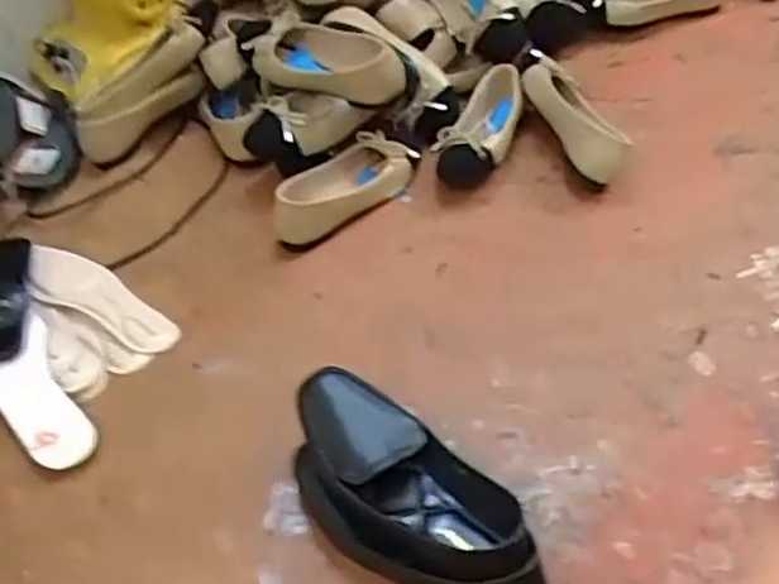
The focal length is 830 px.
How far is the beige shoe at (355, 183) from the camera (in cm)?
93.7
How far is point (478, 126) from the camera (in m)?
0.967
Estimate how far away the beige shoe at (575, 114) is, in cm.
98.4
